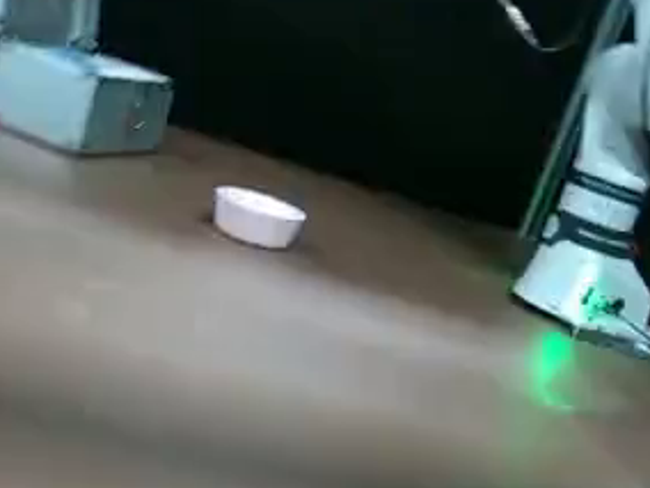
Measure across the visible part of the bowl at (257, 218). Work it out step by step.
Real span ≈ 11.1 cm
Opposite edges: (215, 205), (298, 232)
Span in pixels = √((298 − 215)² + (232 − 205)²) = 87 px
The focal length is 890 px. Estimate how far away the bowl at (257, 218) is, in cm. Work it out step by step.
Distance from the camera = focal length × real span / span in pixels = 890 × 11.1 / 87 = 113.6 cm
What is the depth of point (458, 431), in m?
0.763
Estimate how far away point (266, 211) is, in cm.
112.0
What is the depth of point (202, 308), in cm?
84.1
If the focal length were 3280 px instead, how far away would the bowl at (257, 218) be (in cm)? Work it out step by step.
Distance from the camera = focal length × real span / span in pixels = 3280 × 11.1 / 87 = 418.5 cm
